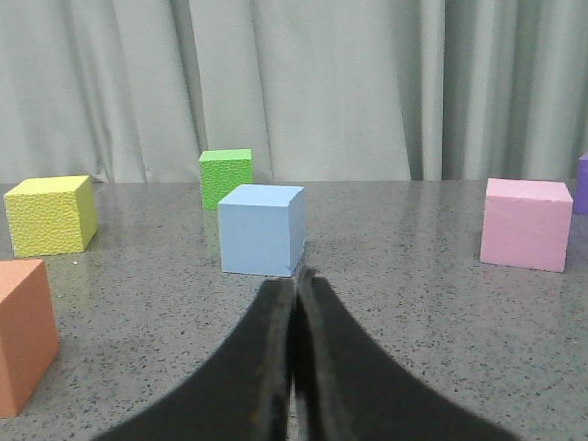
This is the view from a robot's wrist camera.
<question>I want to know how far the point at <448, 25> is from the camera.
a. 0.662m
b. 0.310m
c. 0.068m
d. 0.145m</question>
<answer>a.</answer>
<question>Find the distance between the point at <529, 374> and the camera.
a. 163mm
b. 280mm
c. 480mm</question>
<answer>b.</answer>
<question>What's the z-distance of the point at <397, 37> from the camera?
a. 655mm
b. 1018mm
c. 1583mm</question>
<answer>a.</answer>
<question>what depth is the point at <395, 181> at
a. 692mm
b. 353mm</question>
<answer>a.</answer>
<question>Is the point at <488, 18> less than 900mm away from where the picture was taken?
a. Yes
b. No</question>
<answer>a.</answer>
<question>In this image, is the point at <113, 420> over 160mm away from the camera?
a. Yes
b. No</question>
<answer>a.</answer>
